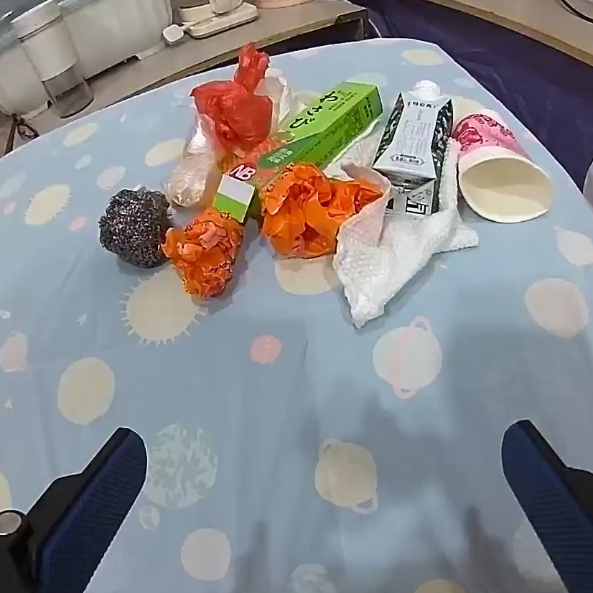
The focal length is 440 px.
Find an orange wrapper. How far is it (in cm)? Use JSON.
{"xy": [305, 206], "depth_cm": 27.3}
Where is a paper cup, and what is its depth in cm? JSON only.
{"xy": [505, 187], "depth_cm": 29.5}
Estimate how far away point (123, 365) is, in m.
0.273
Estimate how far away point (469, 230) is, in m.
0.300
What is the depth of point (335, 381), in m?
0.251
